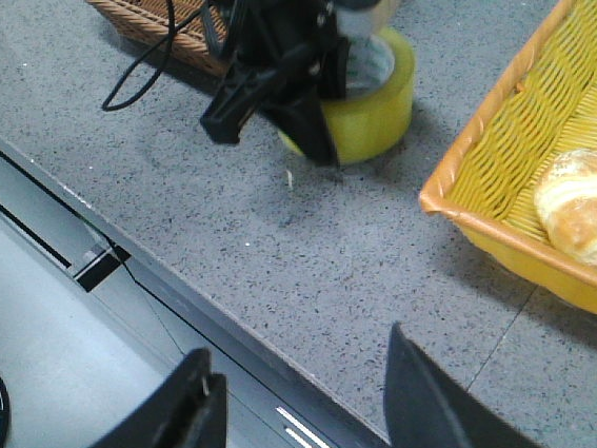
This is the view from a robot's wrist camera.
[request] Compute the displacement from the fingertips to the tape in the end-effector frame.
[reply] 5.0cm right / 2.1cm up / 27.7cm forward
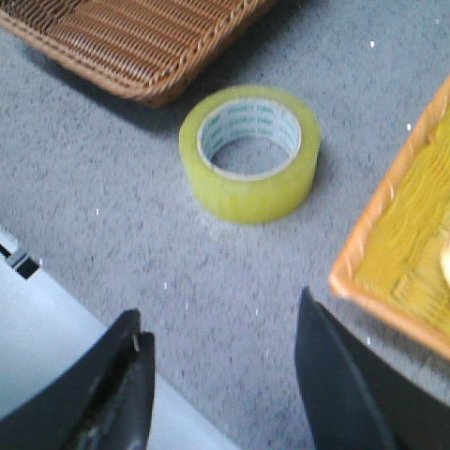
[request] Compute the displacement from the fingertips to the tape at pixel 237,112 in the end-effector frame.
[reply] 1.6cm right / 1.4cm up / 30.0cm forward
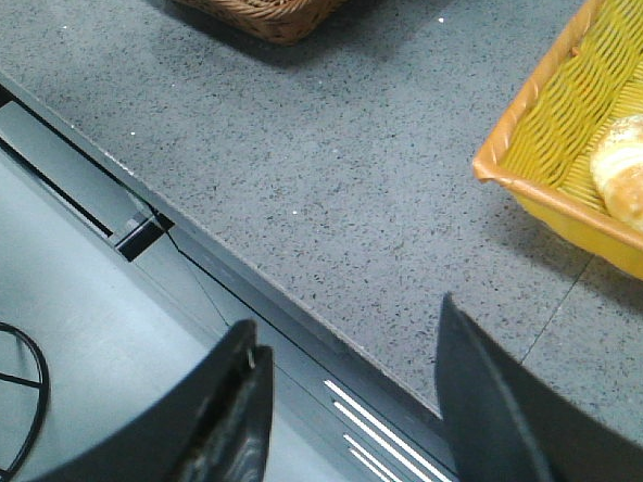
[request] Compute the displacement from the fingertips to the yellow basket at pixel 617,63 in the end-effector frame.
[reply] 20.3cm right / 3.1cm up / 32.1cm forward
